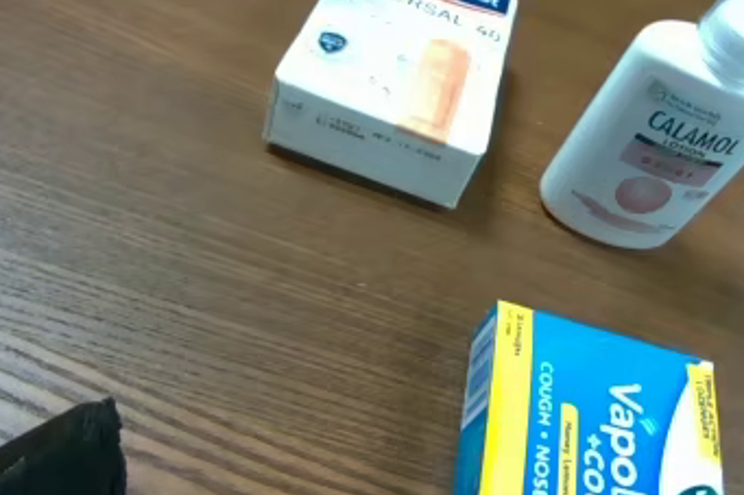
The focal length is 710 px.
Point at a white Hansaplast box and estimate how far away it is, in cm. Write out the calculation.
Pixel: (387, 79)
Edges: (299, 34), (496, 107)
Size in the image = sqrt((496 - 299)^2 + (107 - 34)^2) = 210 px
True size ≈ 7.9 cm
Distance from the camera = focal length * true size / size in the image = 710 * 7.9 / 210 = 26.7 cm
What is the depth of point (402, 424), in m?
0.225
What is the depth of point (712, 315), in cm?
29.9
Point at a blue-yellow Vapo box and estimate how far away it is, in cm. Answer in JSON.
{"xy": [590, 469], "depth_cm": 20.3}
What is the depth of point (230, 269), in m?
0.239
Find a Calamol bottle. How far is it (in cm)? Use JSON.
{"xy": [692, 103], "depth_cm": 23.9}
